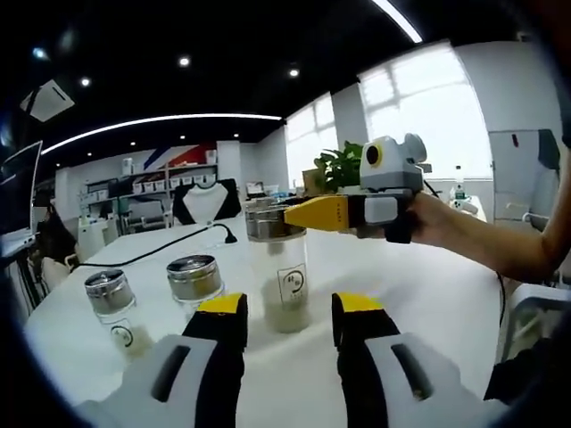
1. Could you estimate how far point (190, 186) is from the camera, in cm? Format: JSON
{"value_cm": 115}
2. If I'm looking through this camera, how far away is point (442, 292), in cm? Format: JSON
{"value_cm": 16}
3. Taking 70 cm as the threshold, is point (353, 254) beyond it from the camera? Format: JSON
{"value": false}
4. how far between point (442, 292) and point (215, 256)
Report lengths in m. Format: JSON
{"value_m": 0.45}
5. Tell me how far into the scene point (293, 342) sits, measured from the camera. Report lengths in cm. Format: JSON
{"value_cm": 14}
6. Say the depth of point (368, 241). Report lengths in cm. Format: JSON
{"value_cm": 43}
